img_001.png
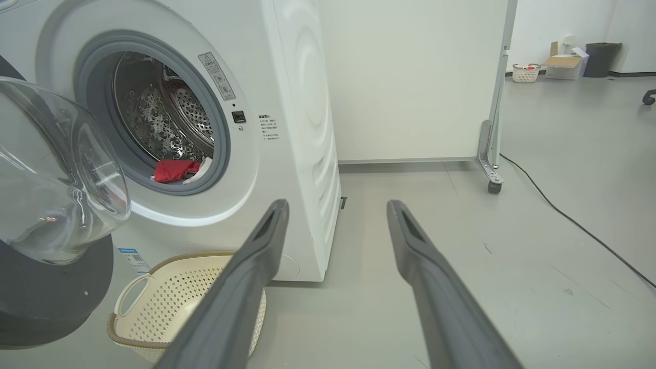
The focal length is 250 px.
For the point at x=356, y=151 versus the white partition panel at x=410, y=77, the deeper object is the point at x=356, y=151.
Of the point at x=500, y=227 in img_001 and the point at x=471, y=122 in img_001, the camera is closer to the point at x=500, y=227 in img_001.
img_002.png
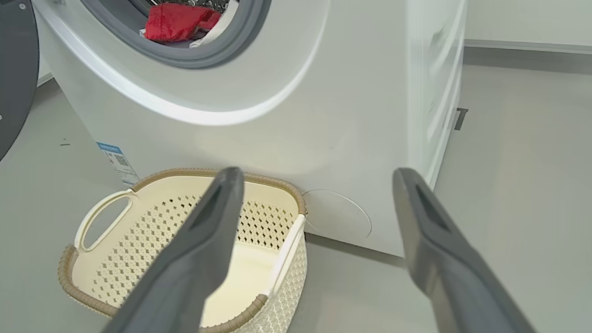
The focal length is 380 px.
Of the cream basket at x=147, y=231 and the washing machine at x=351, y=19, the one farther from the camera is the cream basket.
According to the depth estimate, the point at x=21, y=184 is 94.7cm from the camera.
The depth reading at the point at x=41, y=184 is 92.9cm.
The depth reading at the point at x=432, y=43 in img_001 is 83.5cm.
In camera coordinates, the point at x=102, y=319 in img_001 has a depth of 67.5cm.
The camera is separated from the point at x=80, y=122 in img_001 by 37.3cm.
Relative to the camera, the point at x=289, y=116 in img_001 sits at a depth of 43.6cm.
